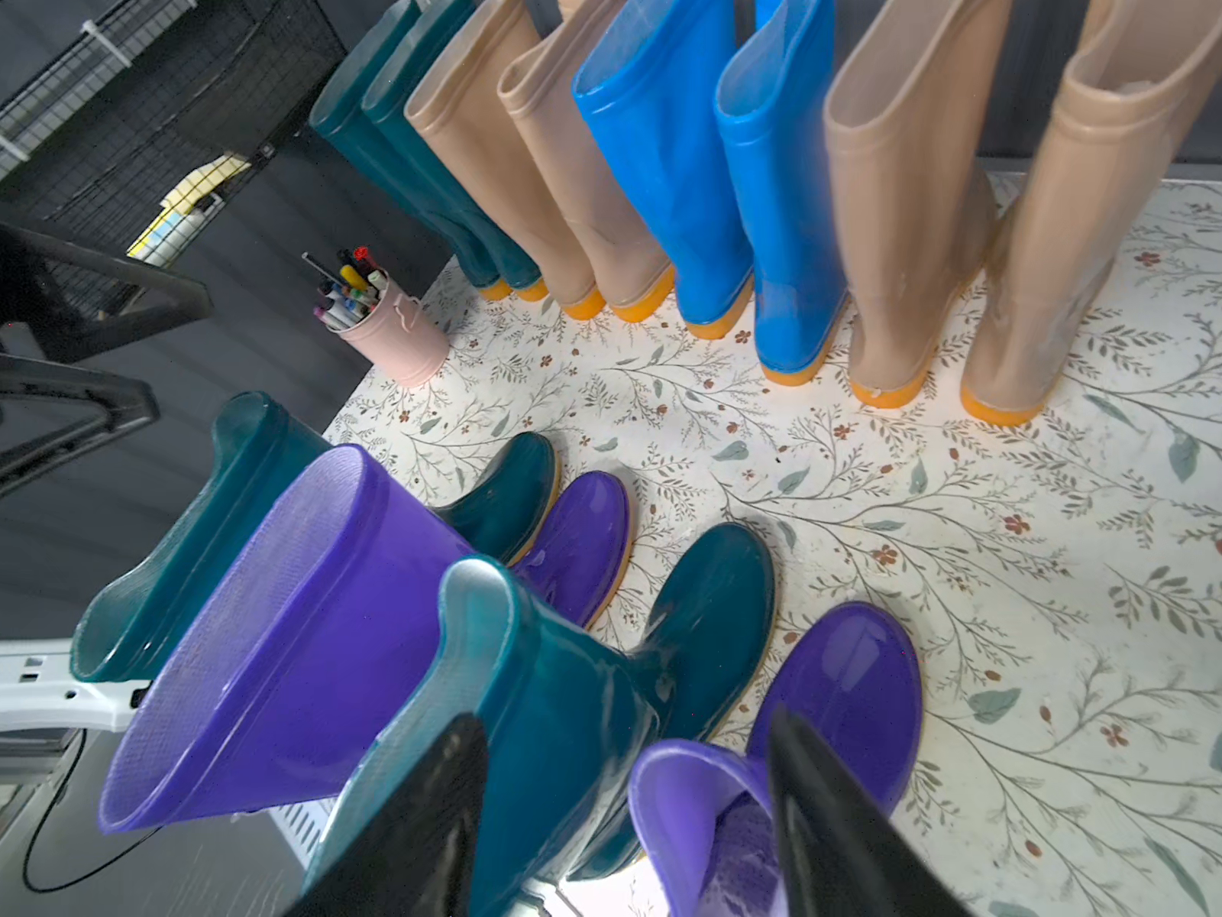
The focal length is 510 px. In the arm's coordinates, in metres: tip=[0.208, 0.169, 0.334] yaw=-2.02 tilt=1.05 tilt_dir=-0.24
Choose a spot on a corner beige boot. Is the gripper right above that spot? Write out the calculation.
Corner beige boot: pixel (1141, 74)
Where the gripper would land: (688, 755)
Error right in the image: about 0.178 m
Error up in the image: about 0.202 m
Image right, in the arm's axes = (cos(yaw), sin(yaw)) = (cos(-2.02), sin(-2.02)) = (-0.434, -0.901)
Image up, in the arm's axes = (-sin(yaw), cos(yaw)) = (0.901, -0.434)
Move = error right * image right + error up * image up = 0.178 * (-0.434, -0.901) + 0.202 * (0.901, -0.434) = (0.105, -0.248) m
Target = tip + move = (0.208, 0.169) + (0.105, -0.248) = (0.313, -0.079) m
Length of the move = sqrt(0.105^2 + (-0.248)^2) = 0.269 m
Lined up (within 0.02 m)? 0.269 >= 0.02, so no
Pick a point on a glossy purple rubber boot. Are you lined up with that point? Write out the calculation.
Glossy purple rubber boot: pixel (571, 568)
Where the gripper would land: (688, 755)
Error right in the image: about -0.162 m
Error up in the image: about 0.146 m
Image right, in the arm's axes = (cos(yaw), sin(yaw)) = (cos(-2.02), sin(-2.02)) = (-0.434, -0.901)
Image up, in the arm's axes = (-sin(yaw), cos(yaw)) = (0.901, -0.434)
Move = error right * image right + error up * image up = -0.162 * (-0.434, -0.901) + 0.146 * (0.901, -0.434) = (0.202, 0.083) m
Target = tip + move = (0.208, 0.169) + (0.202, 0.083) = (0.410, 0.252) m
Length of the move = sqrt(0.202^2 + 0.083^2) = 0.218 m
Lined up (within 0.02 m)? 0.218 >= 0.02, so no
